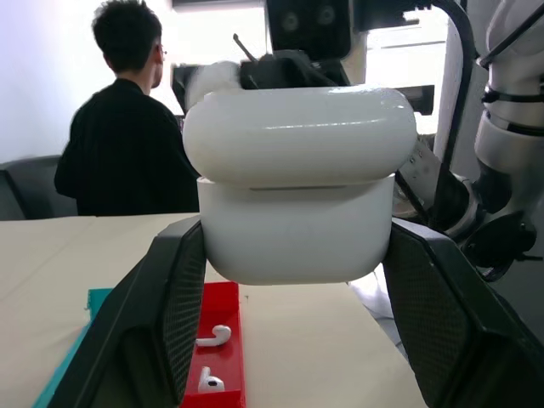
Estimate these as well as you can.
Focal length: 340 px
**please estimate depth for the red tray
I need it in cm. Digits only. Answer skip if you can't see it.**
29.2

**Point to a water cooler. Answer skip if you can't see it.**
skip

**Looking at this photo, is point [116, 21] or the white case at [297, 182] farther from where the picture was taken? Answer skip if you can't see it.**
point [116, 21]

